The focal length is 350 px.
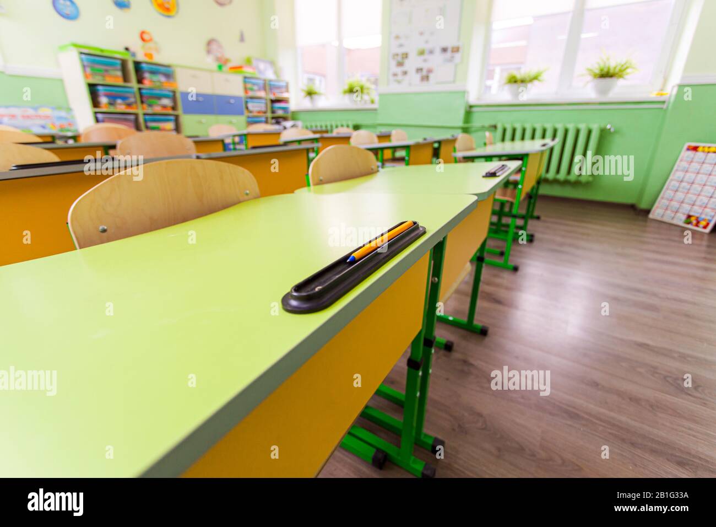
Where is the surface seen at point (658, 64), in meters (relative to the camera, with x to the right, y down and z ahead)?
(3.28, -2.17, 3.79)

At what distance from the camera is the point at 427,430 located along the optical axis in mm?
1207

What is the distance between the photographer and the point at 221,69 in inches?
211

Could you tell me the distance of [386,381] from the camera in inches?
56.0

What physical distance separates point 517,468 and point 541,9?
16.7ft

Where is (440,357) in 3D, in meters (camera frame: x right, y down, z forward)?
(0.37, 0.42, 1.56)

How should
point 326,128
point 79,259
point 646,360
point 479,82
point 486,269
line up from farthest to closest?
point 326,128 > point 479,82 > point 486,269 > point 646,360 > point 79,259

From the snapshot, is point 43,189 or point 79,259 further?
point 43,189

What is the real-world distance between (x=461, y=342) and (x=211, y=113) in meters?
5.24

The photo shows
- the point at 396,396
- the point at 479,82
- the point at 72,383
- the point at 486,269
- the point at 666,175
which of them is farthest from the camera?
the point at 479,82

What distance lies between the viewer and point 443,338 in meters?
1.69

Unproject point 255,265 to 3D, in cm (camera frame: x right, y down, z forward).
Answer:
(-15, 0, 52)

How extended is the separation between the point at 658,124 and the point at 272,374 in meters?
5.02

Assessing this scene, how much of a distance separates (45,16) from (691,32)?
6.66m

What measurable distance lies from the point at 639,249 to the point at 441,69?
3226 millimetres

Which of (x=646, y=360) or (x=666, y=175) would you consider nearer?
(x=646, y=360)

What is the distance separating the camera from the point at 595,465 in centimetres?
108

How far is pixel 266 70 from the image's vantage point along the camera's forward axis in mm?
6008

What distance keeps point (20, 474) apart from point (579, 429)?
1.46 metres

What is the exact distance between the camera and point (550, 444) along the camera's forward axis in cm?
115

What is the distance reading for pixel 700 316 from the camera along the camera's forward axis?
6.15 feet

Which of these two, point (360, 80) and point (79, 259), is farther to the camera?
point (360, 80)

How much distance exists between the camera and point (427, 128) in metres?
4.92
